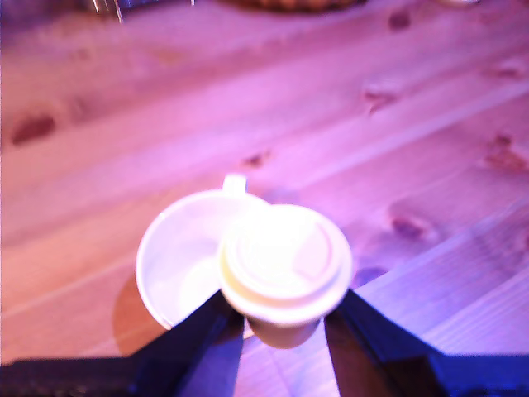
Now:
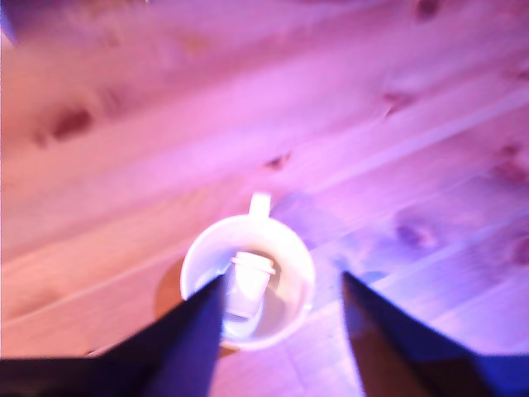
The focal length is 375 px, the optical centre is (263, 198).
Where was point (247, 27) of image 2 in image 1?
[222, 40]
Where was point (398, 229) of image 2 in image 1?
[394, 222]
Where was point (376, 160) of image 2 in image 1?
[363, 155]
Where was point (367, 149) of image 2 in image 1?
[352, 144]
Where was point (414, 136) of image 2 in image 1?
[400, 131]
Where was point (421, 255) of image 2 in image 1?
[423, 248]
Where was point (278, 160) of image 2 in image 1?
[258, 157]
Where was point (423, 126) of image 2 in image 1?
[408, 122]
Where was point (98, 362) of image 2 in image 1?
on the gripper
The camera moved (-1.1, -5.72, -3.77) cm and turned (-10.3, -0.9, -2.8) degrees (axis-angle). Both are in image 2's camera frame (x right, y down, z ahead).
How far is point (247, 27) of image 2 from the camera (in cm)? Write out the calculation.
In image 1: (222, 40)
Lens distortion: small
With the camera's turn undone = (222, 40) rotated by (10.3, 0.9, 2.8) degrees = (234, -48)
Disparity in y = -48 - 27 = -75 px
Pixels from centre = -48 - 198 = -246 px
Depth = (focal length * move down - pixels from centre * move ahead) / disparity = (375 * (-5.72) - (-246) * (-3.77)) / (-75) = (-2145 - 927.42) / (-75) = -3072.42 / (-75) = 41.0 cm
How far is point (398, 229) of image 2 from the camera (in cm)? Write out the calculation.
In image 1: (394, 222)
Lens distortion: small
With the camera's turn undone = (394, 222) rotated by (10.3, 0.9, 2.8) degrees = (401, 161)
Disparity in y = 161 - 229 = -68 px
Pixels from centre = 161 - 198 = -37 px
Depth = (focal length * move down - pixels from centre * move ahead) / disparity = (375 * (-5.72) - (-37) * (-3.77)) / (-68) = (-2145 - 139.49) / (-68) = -2284.49 / (-68) = 33.6 cm
